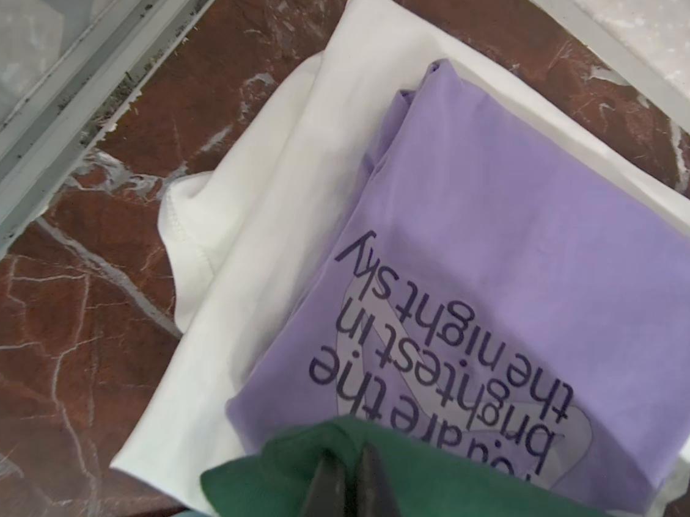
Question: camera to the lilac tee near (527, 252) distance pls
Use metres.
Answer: 0.196m

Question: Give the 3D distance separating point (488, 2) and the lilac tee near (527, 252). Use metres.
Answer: 0.164m

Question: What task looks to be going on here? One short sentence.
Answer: Clothes are being folded or stacked in a pile.

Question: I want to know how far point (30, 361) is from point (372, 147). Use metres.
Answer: 0.189m

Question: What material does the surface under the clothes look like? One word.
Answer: marble

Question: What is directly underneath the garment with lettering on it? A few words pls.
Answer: a white folded cloth

